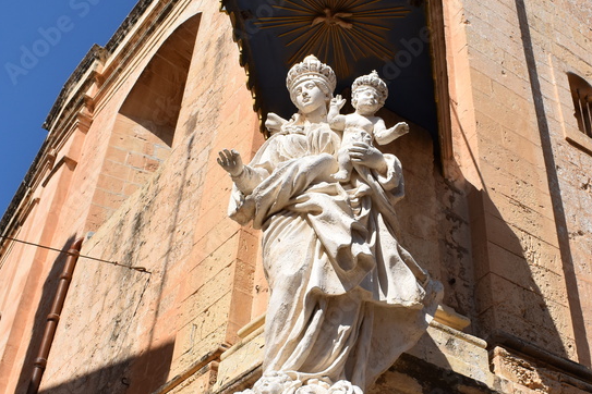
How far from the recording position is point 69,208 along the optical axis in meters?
14.5

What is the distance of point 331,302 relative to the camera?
14.5ft

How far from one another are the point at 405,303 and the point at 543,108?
4.84 meters

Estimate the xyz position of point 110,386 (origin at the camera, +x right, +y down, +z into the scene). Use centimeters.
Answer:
(-179, 184, 870)

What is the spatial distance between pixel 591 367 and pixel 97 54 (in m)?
12.1

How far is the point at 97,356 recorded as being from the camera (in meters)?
9.79

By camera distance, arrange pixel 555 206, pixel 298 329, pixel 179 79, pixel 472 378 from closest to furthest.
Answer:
pixel 298 329 < pixel 472 378 < pixel 555 206 < pixel 179 79

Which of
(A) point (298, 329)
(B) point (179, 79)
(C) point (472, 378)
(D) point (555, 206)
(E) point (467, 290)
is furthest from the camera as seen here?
(B) point (179, 79)

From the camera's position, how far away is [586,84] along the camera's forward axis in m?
9.72

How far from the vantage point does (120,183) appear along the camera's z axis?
13.6 metres

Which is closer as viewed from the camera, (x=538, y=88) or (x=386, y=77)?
(x=386, y=77)

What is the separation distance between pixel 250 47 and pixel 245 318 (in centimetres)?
201

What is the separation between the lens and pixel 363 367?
4.39 meters

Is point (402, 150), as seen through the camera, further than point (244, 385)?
Yes

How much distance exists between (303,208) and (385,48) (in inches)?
90.7

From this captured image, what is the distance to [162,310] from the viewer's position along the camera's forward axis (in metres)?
8.15

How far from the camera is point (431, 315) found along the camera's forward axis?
17.3 feet

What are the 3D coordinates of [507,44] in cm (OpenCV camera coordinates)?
(206, -149, 855)

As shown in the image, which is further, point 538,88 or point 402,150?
point 538,88

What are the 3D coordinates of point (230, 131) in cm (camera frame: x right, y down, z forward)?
(-60, -61, 829)

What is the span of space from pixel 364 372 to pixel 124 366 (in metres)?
4.67

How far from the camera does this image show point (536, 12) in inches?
390

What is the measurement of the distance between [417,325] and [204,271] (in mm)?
2754
